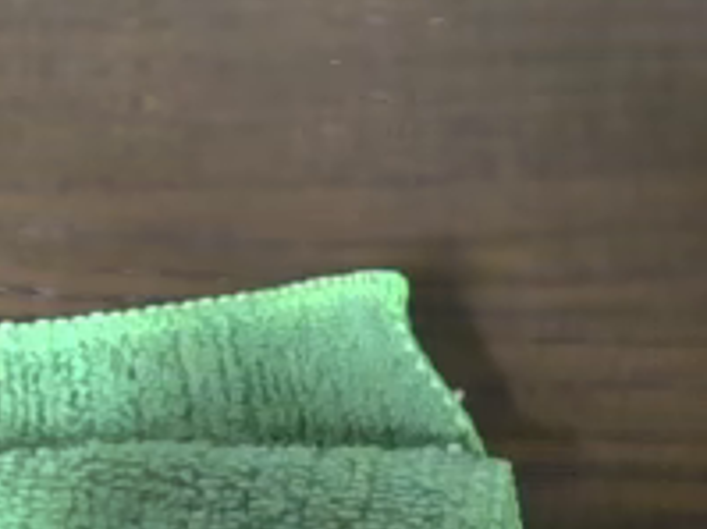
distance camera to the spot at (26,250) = 7 inches
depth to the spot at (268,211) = 7 inches
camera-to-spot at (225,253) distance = 7 inches
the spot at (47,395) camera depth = 7 inches
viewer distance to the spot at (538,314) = 7 inches
